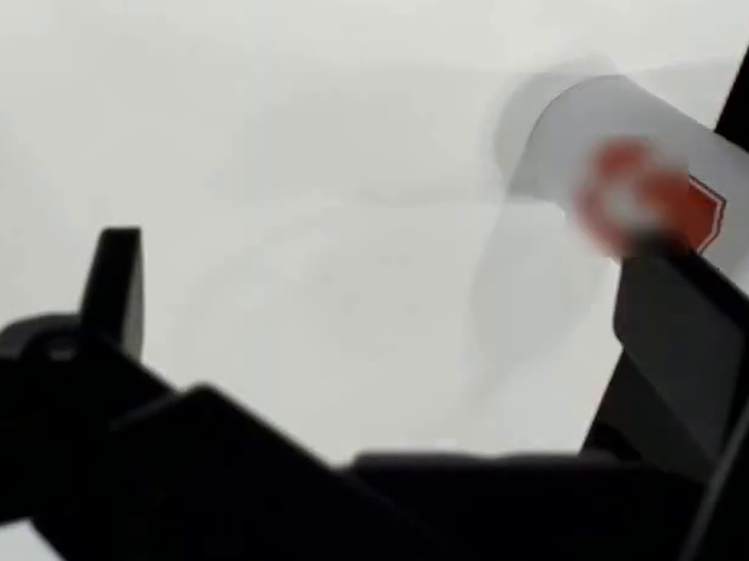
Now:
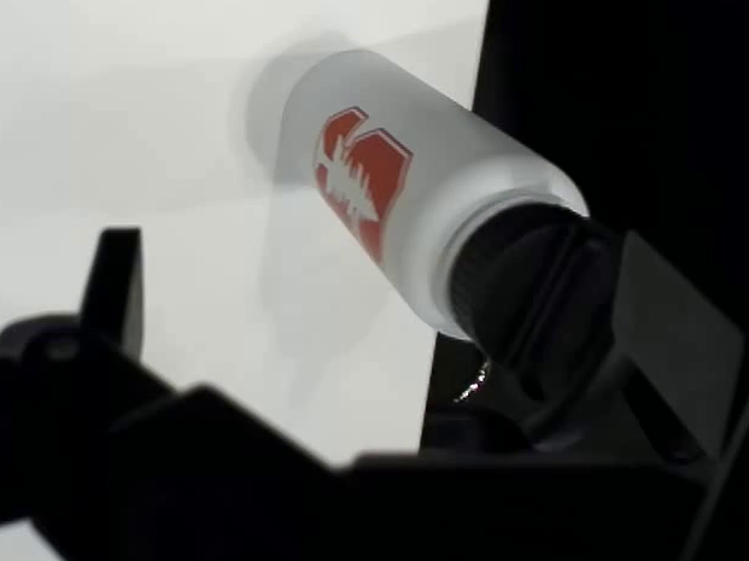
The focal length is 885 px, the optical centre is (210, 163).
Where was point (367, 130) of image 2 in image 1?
[664, 168]
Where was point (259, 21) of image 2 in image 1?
[531, 38]
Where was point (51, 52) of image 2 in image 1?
[333, 44]
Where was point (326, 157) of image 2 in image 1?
[599, 182]
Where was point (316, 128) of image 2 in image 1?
[578, 149]
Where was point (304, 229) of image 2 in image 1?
[522, 239]
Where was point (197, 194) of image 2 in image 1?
[433, 193]
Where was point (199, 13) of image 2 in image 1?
[477, 24]
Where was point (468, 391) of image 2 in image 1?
hidden
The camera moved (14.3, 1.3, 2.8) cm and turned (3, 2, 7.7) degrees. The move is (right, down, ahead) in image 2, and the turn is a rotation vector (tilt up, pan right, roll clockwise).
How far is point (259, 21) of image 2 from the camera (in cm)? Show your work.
Match in image 1: (531, 38)
Lens distortion: small
Without the rotation = (531, 38) rotated by (-3, -2, -7.7) degrees = (478, 47)
Shift in x = 478 − 259 = 219 px
Pixels from centre = 478 − 210 = 268 px
Depth = (focal length × move right − pixels from centre × move ahead) / shift = (885 × 14.3 − 268 × 2.8) / 219 = (12655.5 − 750.4) / 219 = 11905.1 / 219 = 54.4 cm
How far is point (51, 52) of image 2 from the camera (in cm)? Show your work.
Match in image 1: (333, 44)
Lens distortion: small
Without the rotation = (333, 44) rotated by (-3, -2, -7.7) degrees = (287, 78)
Shift in x = 287 − 51 = 236 px
Pixels from centre = 287 − 210 = 77 px
Depth = (focal length × move right − pixels from centre × move ahead) / shift = (885 × 14.3 − 77 × 2.8) / 236 = (12655.5 − 215.6) / 236 = 12439.9 / 236 = 52.7 cm
